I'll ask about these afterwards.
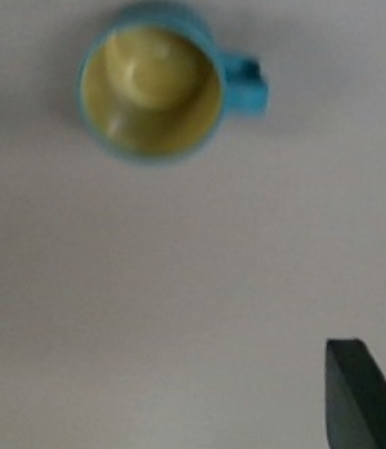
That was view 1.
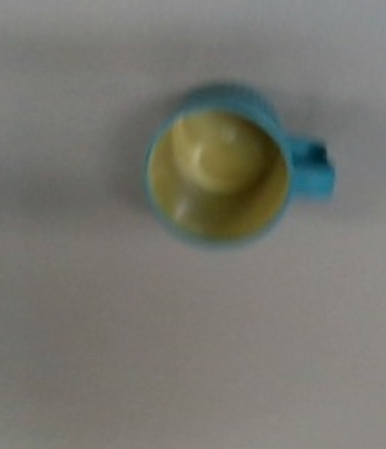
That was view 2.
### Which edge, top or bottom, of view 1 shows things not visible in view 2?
bottom

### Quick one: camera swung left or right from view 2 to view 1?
right

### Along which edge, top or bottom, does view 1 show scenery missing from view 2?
bottom

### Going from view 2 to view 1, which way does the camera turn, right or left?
right

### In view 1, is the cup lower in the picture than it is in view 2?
no

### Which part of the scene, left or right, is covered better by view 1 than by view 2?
right

